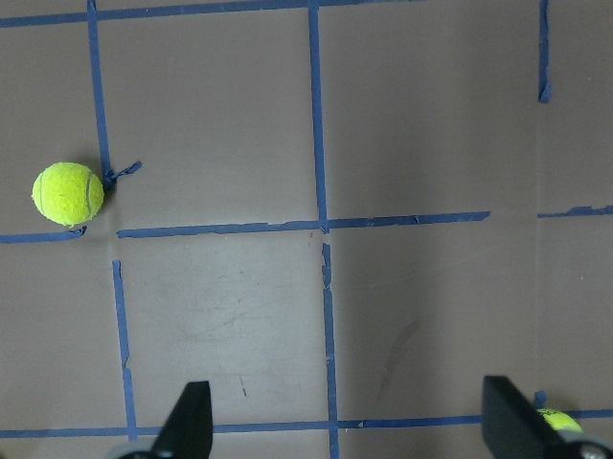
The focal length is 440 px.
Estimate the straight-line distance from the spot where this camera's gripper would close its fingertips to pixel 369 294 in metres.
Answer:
0.352

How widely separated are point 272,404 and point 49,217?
323 mm

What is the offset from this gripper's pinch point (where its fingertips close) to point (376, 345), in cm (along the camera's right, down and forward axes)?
(6.5, 7.8, 35.4)

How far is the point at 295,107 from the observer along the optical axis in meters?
0.486

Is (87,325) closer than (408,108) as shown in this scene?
No

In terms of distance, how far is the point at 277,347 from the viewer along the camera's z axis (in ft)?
1.700

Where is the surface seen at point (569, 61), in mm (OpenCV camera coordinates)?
(278, -180, 474)

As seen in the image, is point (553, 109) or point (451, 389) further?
point (451, 389)

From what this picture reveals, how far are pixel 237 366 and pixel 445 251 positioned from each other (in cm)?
27.7

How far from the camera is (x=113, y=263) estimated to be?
51.1 cm

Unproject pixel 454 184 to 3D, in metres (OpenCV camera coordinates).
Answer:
(0.160, -0.050, 0.492)

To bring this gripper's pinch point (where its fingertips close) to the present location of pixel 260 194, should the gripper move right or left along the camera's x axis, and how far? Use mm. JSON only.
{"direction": "left", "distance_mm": 69}

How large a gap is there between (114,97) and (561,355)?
0.586 meters

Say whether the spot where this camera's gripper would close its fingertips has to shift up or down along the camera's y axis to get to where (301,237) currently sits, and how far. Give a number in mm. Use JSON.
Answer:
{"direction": "up", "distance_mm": 48}

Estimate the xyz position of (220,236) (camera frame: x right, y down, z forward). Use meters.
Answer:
(-0.102, 0.009, 0.505)

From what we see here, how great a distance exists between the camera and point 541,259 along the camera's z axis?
49.9cm

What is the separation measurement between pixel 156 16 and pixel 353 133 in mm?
248

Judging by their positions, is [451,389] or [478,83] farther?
[451,389]

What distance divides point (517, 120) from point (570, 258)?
0.167 metres

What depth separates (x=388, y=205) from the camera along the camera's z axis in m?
0.496

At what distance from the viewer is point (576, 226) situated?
19.45 inches

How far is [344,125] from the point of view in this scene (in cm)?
48.8

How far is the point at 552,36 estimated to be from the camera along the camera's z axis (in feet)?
1.548

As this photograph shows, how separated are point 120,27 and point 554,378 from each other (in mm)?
631

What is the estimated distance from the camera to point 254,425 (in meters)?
0.530
